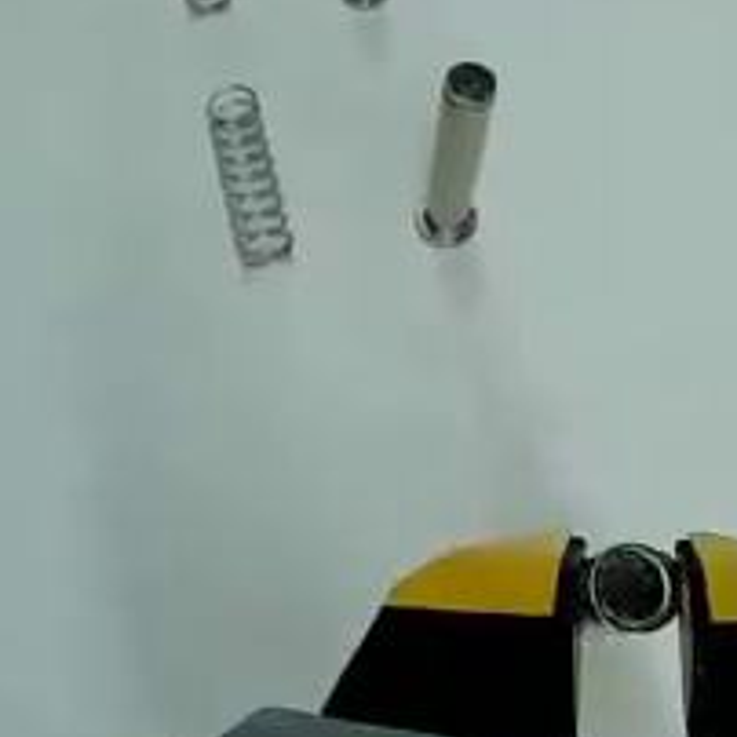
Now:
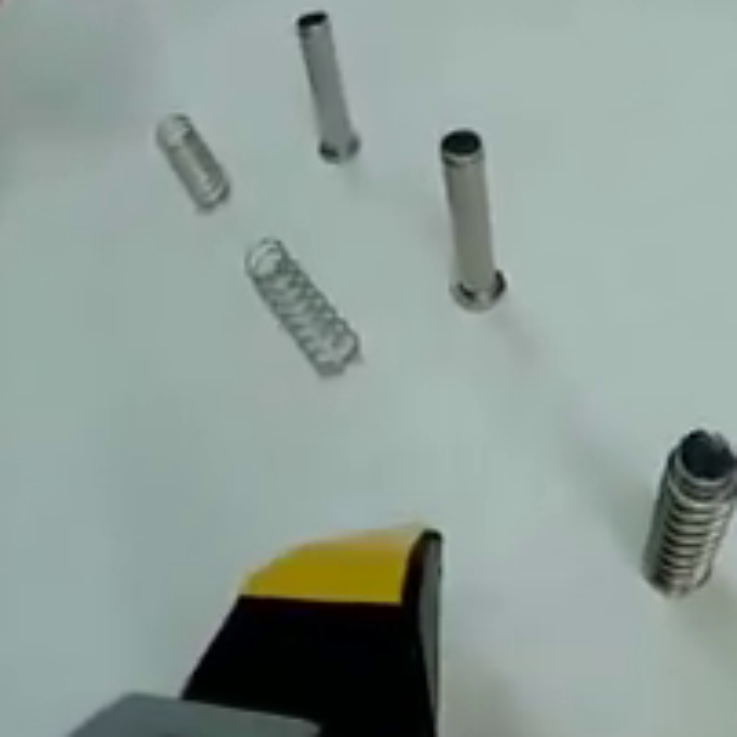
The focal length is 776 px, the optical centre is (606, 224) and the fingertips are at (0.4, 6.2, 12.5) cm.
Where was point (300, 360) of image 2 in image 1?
[227, 238]
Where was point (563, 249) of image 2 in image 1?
[556, 204]
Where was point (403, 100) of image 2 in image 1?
out of view
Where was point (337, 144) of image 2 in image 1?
out of view
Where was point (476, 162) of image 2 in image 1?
[482, 108]
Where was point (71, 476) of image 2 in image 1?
out of view
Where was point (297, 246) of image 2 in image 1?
[270, 102]
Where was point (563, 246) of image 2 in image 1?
[558, 199]
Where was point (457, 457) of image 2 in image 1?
[363, 414]
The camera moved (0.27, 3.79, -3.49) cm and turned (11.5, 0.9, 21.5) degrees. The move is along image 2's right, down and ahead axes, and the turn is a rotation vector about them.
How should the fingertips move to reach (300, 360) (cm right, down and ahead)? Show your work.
Same point in image 1: (227, 238)
Lens distortion: large, but it mostly cancels out here
Without the rotation = (227, 238) rotated by (-11.5, -0.9, -21.5) degrees = (258, 543)
Parallax in y = 543 - 360 = 183 px
Pixels from centre = 543 - 224 = 319 px
Depth = (focal length * move down - pixels from centre * move ahead) / parallax = (776 * 3.79 - 319 * (-3.49)) / 183 = (2941.04 - (-1113.31)) / 183 = 4054.35 / 183 = 22.2 cm
Right of the camera: about -9.3 cm
Down from the camera: about 4.1 cm
Offset = (right, down, depth) - fingertips = (-9.3, 4.1, 22.2) - (0.4, 6.2, 12.5) = (-9.7, -2.1, 9.7) cm
If I closed now, would that point be between the fingertips? no
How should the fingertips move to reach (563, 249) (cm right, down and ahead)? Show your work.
Same point in image 1: (556, 204)
Lens distortion: small
Without the rotation = (556, 204) rotated by (-11.5, -0.9, -21.5) degrees = (568, 380)
Parallax in y = 380 - 249 = 131 px
Pixels from centre = 380 - 224 = 156 px
Depth = (focal length * move down - pixels from centre * move ahead) / parallax = (776 * 3.79 - 156 * (-3.49)) / 131 = (2941.04 - (-544.44)) / 131 = 3485.48 / 131 = 26.6 cm
Right of the camera = (x - centre x) * depth / focal length = (563 - 606) * 26.6 / 776 = -1.5 cm
Down from the camera = (y - centre y) * depth / focal length = (249 - 224) * 26.6 / 776 = 0.9 cm
Offset = (right, down, depth) - fingertips = (-1.5, 0.9, 26.6) - (0.4, 6.2, 12.5) = (-1.9, -5.3, 14.1) cm
If I closed now, would that point be between the fingertips? no
